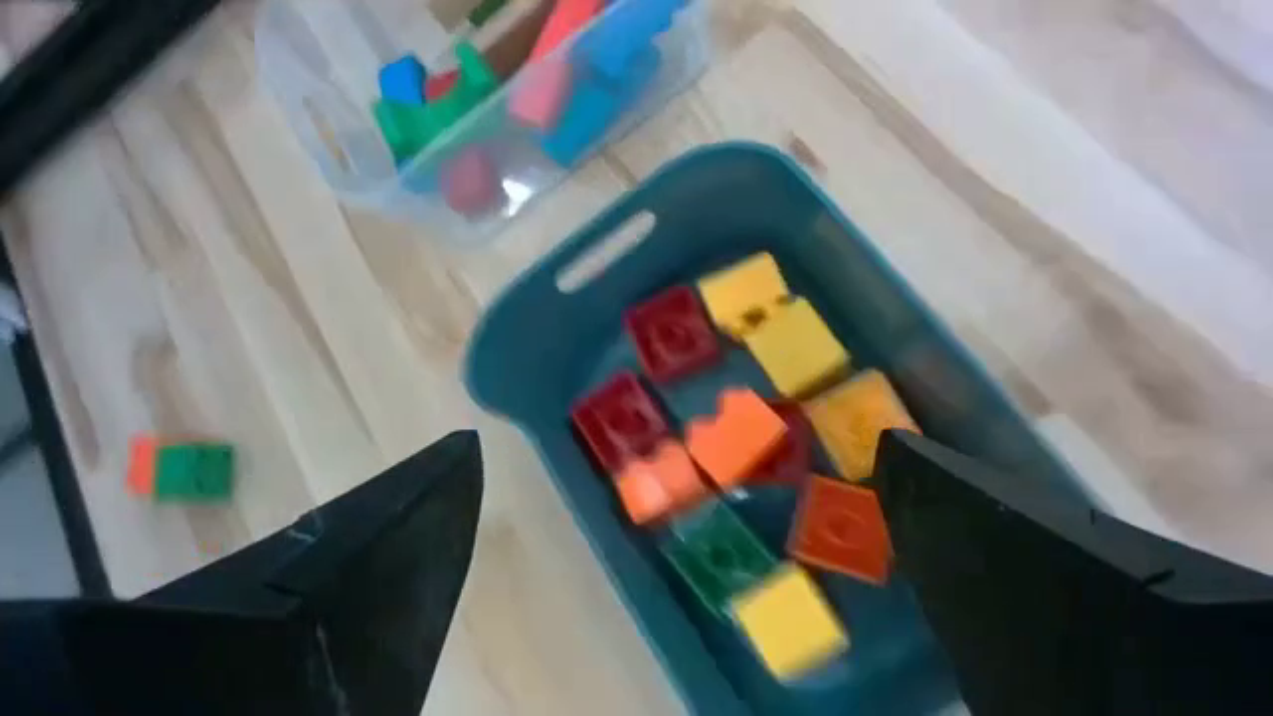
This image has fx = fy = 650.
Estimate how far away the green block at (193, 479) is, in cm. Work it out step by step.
Physical size ≈ 2.9 cm
Edges: (193, 444), (193, 500)
Apparent size = 500 - 444 = 56 px
Depth = focal length × physical size / apparent size = 650 × 2.9 / 56 = 33.7 cm
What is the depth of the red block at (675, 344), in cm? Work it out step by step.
Physical size ≈ 3.5 cm
Edges: (653, 299), (689, 370)
Apparent size = √((689 - 653)² + (370 - 299)²) = 80 px
Depth = focal length × physical size / apparent size = 650 × 3.5 / 80 = 28.4 cm
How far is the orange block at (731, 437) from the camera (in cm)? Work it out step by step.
Physical size ≈ 3.3 cm
Edges: (700, 467), (767, 404)
Apparent size = √((767 - 700)² + (467 - 404)²) = 92 px
Depth = focal length × physical size / apparent size = 650 × 3.3 / 92 = 23.3 cm
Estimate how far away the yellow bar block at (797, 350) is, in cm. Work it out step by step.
Physical size ≈ 3.4 cm
Edges: (771, 313), (822, 384)
Apparent size = √((822 - 771)² + (384 - 313)²) = 87 px
Depth = focal length × physical size / apparent size = 650 × 3.4 / 87 = 25.4 cm
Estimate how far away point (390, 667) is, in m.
0.07
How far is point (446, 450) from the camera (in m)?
0.10
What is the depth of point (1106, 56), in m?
0.28
